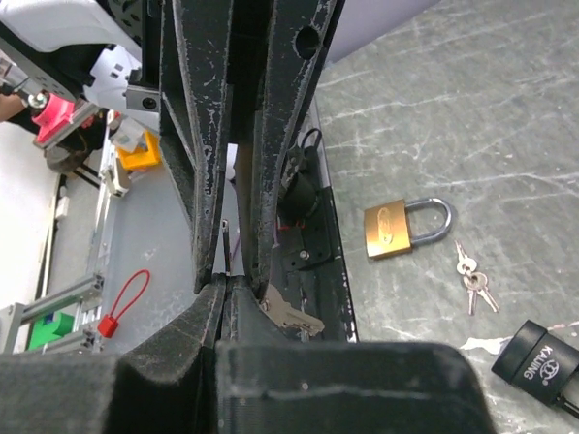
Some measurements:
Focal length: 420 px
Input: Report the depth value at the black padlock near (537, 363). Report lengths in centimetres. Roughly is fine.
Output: It's 35 cm away.
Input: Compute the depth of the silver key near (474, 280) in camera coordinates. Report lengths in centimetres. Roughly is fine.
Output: I'd estimate 43 cm.
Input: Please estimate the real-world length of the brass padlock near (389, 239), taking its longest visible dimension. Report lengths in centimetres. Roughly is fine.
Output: That's around 10 cm.
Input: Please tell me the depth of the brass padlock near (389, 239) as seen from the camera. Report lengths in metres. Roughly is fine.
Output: 0.50 m or so.
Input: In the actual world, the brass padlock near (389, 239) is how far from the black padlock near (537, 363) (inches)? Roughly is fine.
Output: 8 in
